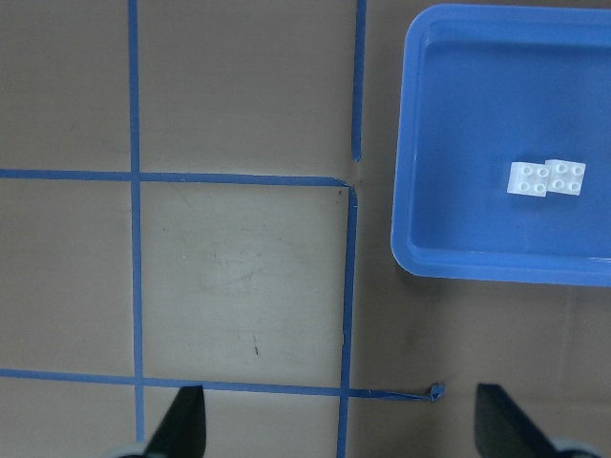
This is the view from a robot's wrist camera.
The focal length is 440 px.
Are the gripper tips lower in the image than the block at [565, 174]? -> Yes.
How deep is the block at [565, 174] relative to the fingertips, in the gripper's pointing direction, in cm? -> Around 29.1 centimeters.
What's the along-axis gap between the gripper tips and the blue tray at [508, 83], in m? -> Around 0.314 meters.
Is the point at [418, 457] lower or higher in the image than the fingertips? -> Lower.
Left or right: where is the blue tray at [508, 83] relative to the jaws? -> Right.
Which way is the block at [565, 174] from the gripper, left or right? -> Right.
